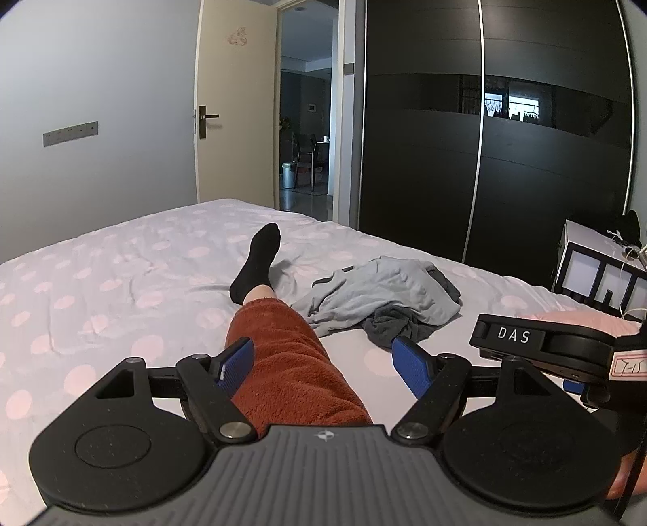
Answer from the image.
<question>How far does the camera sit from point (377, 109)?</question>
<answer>about 1.811 m</answer>
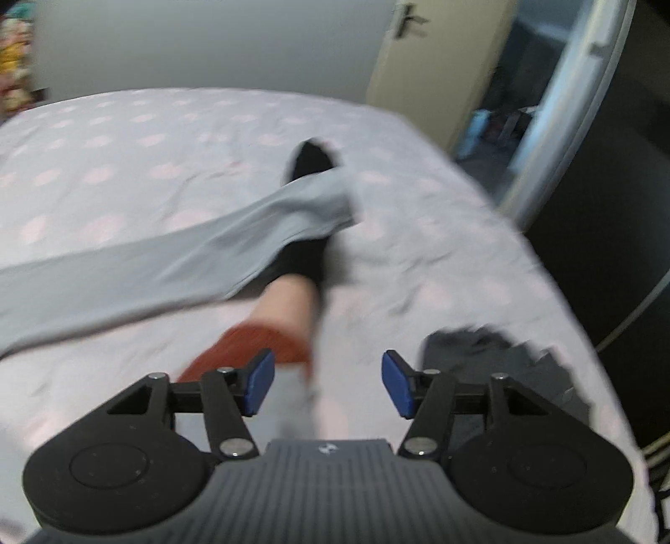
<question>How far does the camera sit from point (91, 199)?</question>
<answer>about 0.417 m</answer>
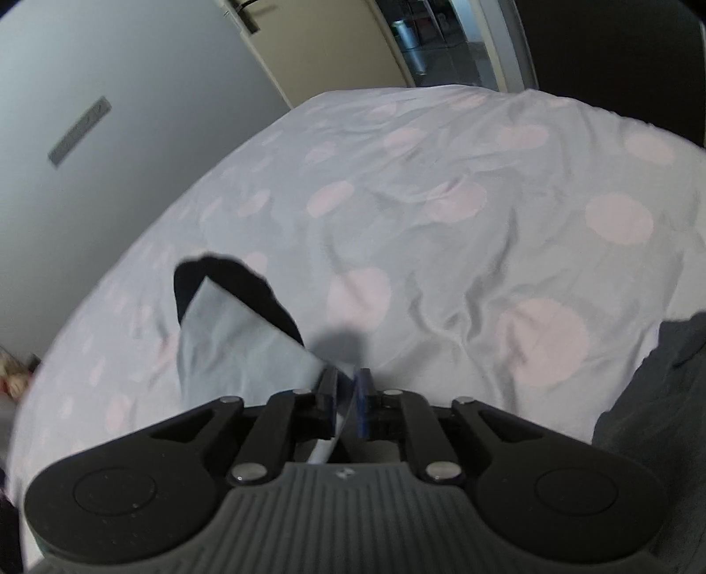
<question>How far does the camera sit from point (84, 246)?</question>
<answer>about 1.345 m</answer>
